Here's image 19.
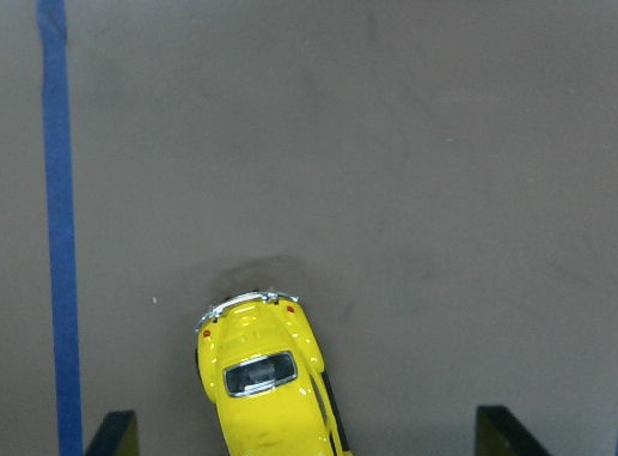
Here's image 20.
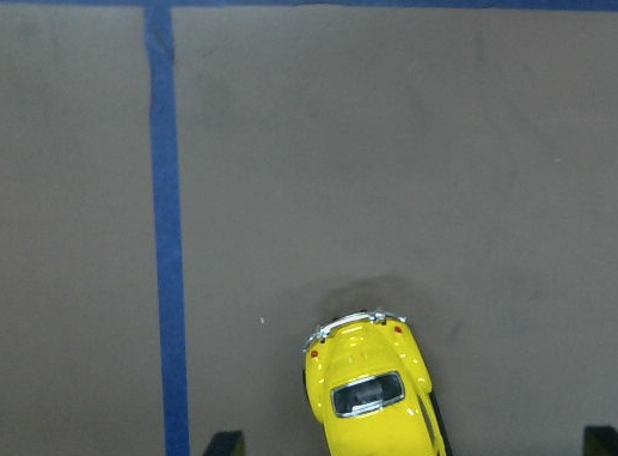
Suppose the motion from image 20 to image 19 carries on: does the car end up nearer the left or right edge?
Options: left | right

left

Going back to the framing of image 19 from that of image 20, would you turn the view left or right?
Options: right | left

right

